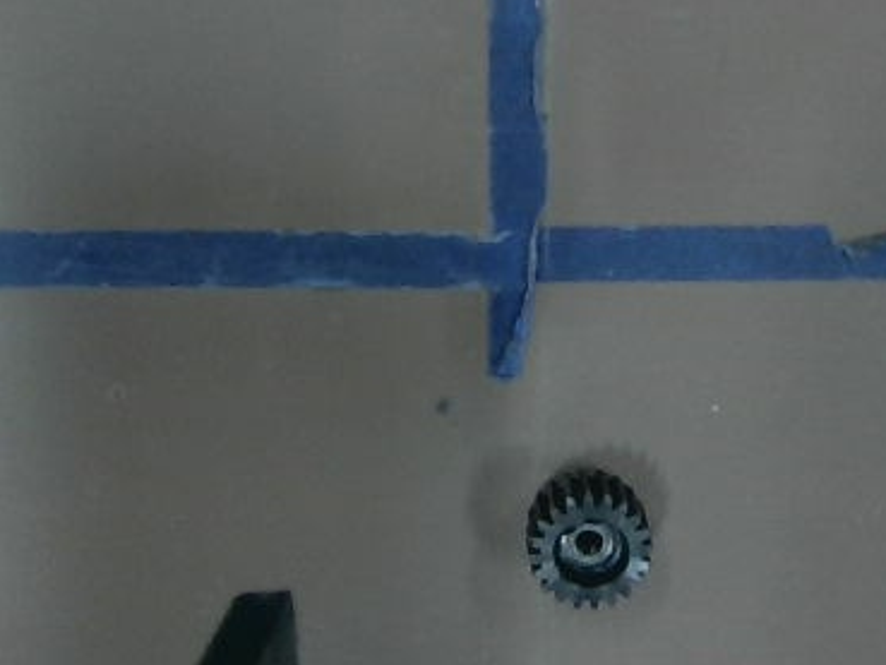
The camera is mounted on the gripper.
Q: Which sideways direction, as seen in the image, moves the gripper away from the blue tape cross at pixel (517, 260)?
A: Right
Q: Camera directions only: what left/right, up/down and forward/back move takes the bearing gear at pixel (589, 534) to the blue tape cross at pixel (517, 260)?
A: Left: 1.3 centimeters, up: 4.9 centimeters and back: 0.4 centimeters
